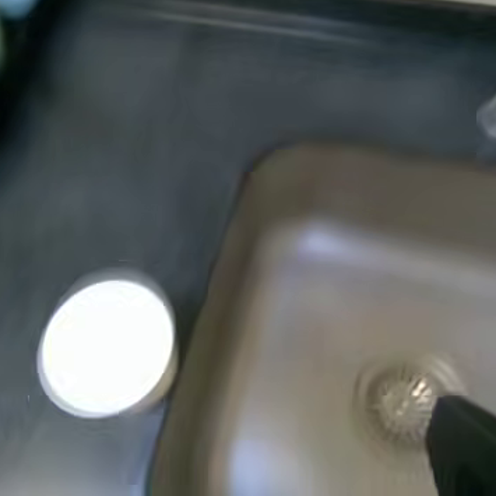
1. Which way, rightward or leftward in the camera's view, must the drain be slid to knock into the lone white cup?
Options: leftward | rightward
leftward
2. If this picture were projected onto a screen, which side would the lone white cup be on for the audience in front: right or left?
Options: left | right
left
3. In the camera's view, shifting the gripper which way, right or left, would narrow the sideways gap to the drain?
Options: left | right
right
